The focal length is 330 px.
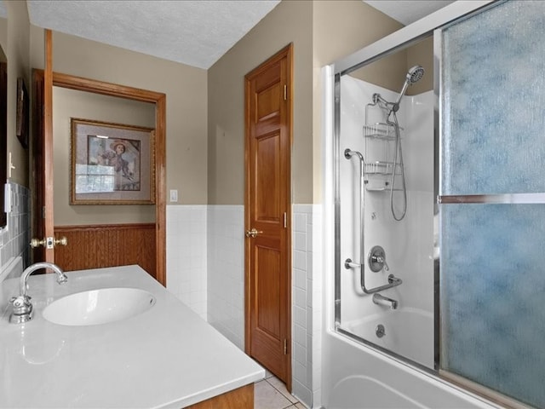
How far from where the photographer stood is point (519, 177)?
128cm

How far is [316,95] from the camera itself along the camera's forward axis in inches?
76.8

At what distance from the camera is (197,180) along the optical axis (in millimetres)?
3160

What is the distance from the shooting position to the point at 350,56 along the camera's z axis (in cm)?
188

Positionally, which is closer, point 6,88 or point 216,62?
point 6,88

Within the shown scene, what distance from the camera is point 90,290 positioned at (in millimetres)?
1394

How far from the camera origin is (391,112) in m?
2.34

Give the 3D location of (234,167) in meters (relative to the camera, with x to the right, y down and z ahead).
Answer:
(-0.31, -0.30, 2.73)

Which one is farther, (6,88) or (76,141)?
(76,141)

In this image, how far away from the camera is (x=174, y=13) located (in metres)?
2.29

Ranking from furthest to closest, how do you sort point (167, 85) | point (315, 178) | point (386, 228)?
point (167, 85), point (386, 228), point (315, 178)

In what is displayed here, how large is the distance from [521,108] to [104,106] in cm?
358

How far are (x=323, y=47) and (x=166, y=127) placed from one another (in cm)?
163

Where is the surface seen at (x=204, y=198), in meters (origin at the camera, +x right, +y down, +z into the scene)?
(-0.65, -0.05, 3.20)

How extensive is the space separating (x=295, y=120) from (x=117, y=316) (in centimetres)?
142

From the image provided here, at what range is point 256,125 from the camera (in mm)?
2451

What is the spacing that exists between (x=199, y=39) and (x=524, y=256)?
2551 millimetres

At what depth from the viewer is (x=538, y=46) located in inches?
49.3

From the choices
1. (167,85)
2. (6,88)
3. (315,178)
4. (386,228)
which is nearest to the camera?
(6,88)

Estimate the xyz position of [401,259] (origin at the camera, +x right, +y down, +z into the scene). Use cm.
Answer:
(93, 39, 240)

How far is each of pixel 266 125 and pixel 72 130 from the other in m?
2.19

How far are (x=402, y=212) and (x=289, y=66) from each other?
4.19ft
